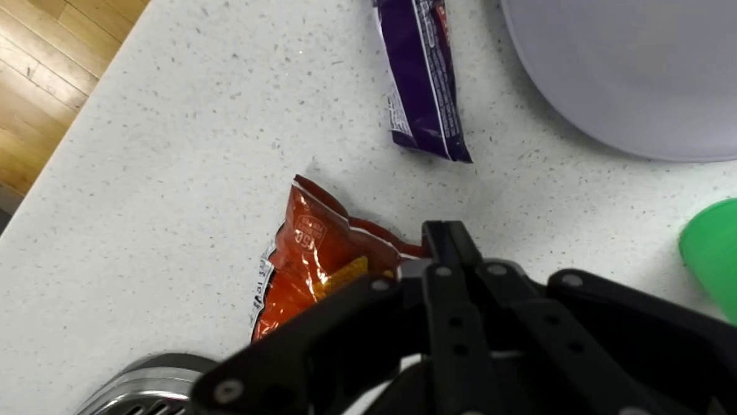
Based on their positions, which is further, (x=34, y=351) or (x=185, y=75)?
(x=34, y=351)

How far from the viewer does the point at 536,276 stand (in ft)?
1.083

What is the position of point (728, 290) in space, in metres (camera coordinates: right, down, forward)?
(0.205, 0.047, 0.263)

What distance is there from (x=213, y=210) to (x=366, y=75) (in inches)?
5.28

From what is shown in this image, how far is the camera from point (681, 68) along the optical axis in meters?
0.246

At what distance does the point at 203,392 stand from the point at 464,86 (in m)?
0.215

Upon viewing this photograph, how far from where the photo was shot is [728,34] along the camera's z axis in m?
0.237

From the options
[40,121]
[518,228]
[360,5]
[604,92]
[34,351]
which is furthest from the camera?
[40,121]

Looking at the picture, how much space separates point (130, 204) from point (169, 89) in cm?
8.8

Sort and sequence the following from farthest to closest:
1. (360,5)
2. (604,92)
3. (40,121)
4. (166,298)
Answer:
(40,121)
(166,298)
(604,92)
(360,5)

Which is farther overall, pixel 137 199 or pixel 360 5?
pixel 137 199

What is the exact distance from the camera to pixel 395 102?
240 millimetres

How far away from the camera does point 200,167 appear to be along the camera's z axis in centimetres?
28.0

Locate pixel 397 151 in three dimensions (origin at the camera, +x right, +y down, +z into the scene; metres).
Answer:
(0.018, -0.034, 0.275)

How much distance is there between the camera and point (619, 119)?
257 millimetres

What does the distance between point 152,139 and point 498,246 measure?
233 millimetres

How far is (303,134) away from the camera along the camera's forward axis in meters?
0.269

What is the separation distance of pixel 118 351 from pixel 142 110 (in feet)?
0.715

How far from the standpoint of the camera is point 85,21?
1.044 metres

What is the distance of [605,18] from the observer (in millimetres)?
233

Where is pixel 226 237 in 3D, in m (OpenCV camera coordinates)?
(-0.097, 0.021, 0.309)

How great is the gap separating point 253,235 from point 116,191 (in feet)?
0.294

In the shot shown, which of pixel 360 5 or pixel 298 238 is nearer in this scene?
pixel 360 5
